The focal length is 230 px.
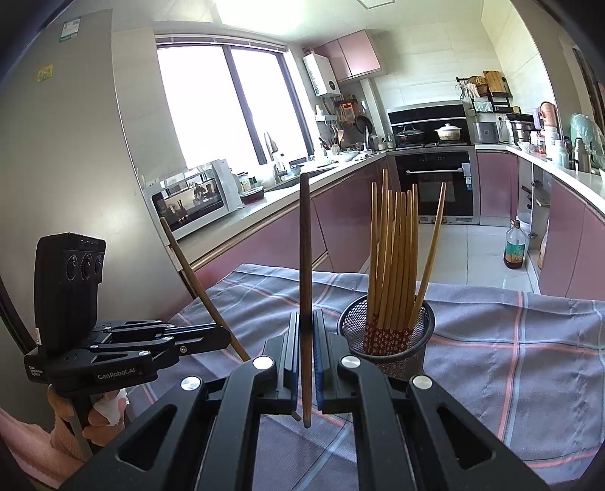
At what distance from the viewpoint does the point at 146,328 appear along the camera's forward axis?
159 mm

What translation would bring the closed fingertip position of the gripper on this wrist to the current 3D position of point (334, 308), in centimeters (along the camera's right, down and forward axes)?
(4.9, 3.9, 24.3)

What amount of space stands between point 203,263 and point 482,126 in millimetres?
2408

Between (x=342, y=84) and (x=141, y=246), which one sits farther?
(x=342, y=84)

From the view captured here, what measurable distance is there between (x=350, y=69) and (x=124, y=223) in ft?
8.863

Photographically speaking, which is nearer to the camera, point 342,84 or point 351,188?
point 351,188

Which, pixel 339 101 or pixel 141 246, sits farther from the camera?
pixel 339 101

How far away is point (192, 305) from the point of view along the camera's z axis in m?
0.504

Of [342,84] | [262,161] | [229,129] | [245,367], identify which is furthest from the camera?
[342,84]

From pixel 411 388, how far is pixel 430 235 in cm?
222.8

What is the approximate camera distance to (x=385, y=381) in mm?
69

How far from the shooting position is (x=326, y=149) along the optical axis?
2129mm

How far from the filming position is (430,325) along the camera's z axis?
17.0 centimetres

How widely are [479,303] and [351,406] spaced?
0.985ft

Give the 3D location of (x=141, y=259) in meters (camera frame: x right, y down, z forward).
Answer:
(-0.404, -0.005, 0.474)

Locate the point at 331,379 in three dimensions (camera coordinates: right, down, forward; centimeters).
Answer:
(1.0, 4.2, 7.5)

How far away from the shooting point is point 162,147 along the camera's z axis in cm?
99.8

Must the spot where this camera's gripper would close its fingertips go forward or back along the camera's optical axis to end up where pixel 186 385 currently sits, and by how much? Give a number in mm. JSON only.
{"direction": "back", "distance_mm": 66}

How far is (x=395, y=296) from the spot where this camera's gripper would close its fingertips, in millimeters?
124

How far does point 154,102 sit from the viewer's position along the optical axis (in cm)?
88.1

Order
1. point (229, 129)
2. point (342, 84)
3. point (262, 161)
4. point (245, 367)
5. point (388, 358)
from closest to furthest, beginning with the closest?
point (245, 367) < point (388, 358) < point (229, 129) < point (262, 161) < point (342, 84)

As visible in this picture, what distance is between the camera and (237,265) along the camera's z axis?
81.1 centimetres

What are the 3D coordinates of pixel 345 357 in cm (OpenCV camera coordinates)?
(1.6, 3.6, 8.2)

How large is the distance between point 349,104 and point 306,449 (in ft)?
9.768

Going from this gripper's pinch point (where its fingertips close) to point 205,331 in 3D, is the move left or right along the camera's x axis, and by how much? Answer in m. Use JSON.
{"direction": "left", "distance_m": 0.075}

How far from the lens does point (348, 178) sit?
1.452m

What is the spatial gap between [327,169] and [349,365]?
1.827 m
